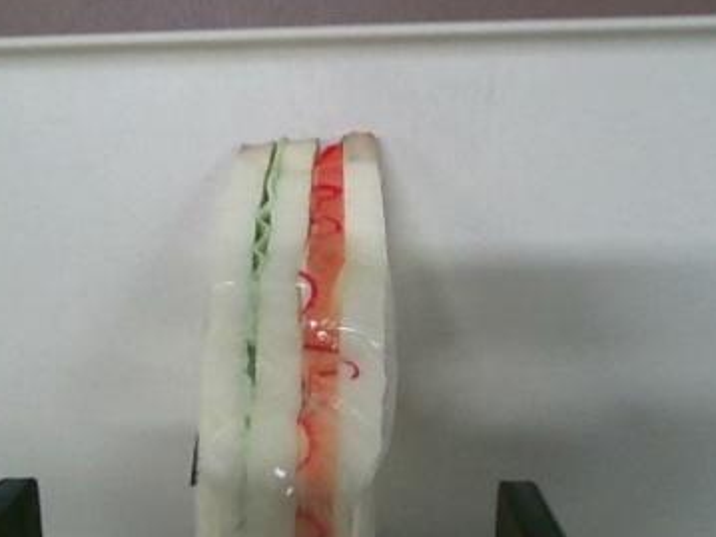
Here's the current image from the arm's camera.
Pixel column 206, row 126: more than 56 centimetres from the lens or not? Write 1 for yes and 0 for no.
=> 0
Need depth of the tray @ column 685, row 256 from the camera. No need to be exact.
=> 27 centimetres
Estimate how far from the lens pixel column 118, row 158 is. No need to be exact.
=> 26 centimetres
